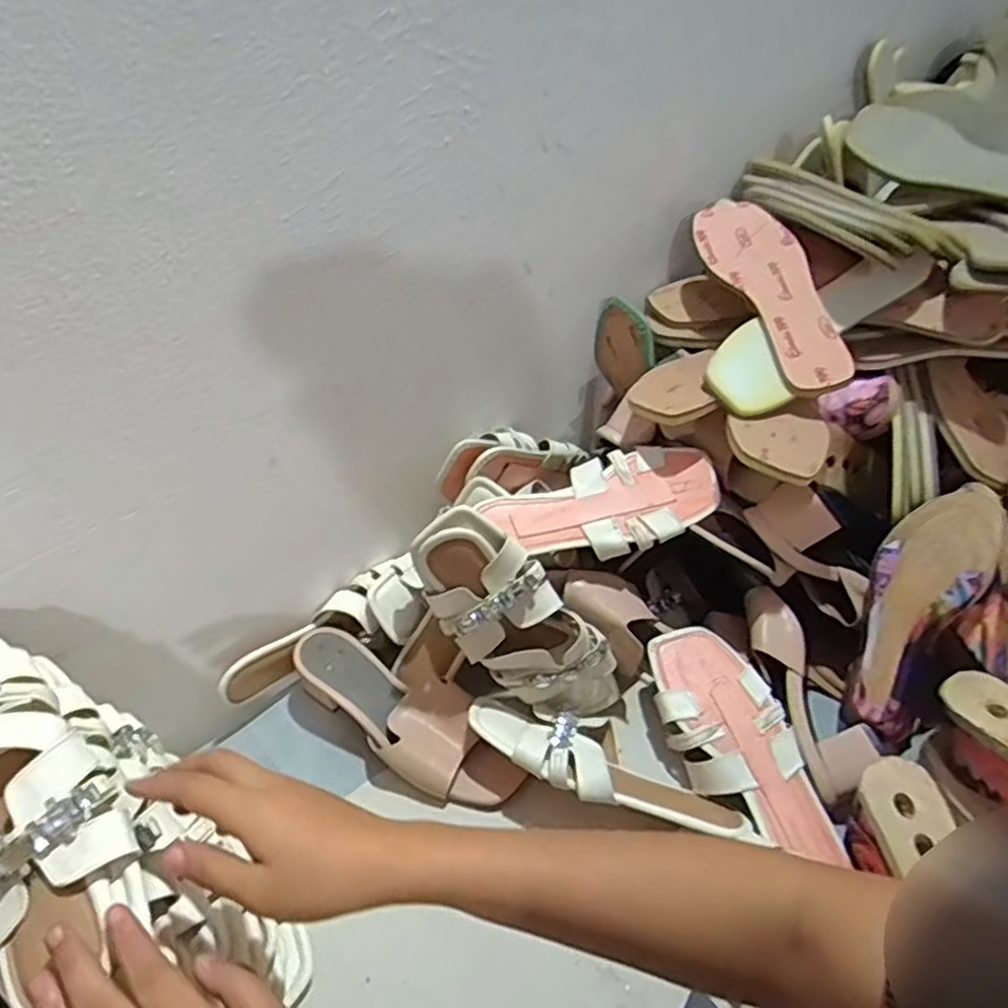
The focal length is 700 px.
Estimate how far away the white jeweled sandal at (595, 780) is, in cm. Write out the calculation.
Edges: (478, 699), (742, 840)
True size ~ 25.4 cm
Size in the image = sqrt((742 - 478)**2 + (840 - 699)**2) = 299 px
Depth = focal length * true size / size in the image = 700 * 25.4 / 299 = 59.5 cm
